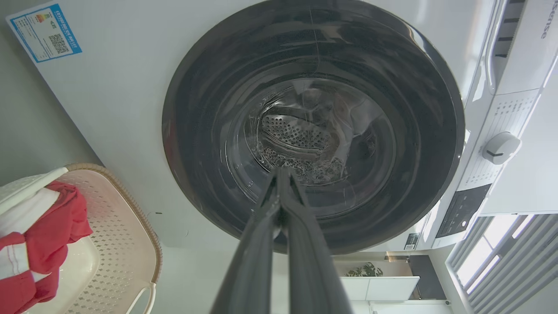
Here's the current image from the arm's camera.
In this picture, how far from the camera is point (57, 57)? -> approx. 320 mm
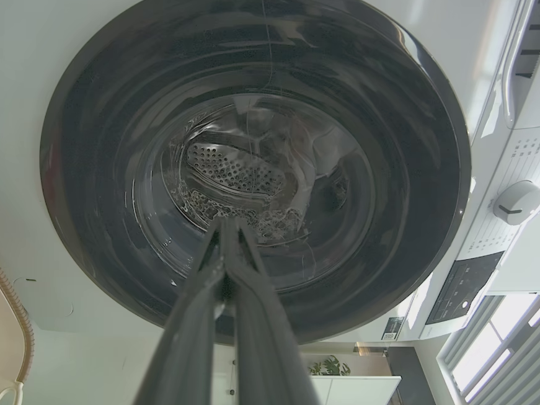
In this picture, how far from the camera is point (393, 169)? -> approx. 342 mm
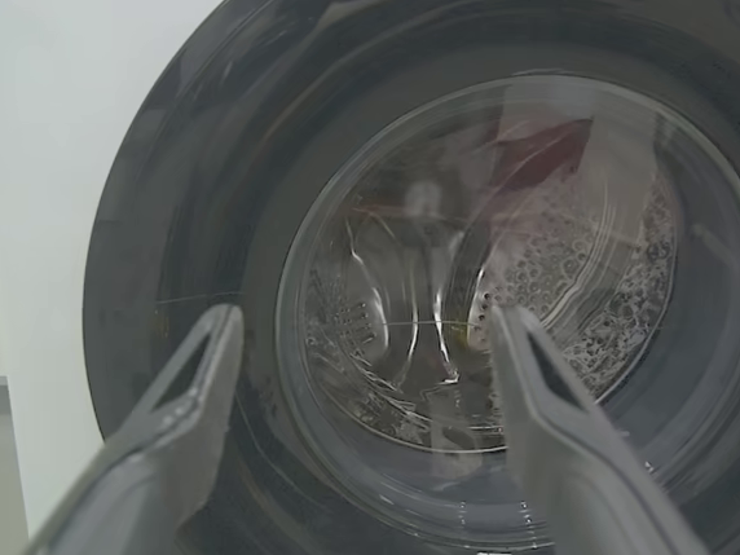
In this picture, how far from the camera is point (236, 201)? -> approx. 316 mm
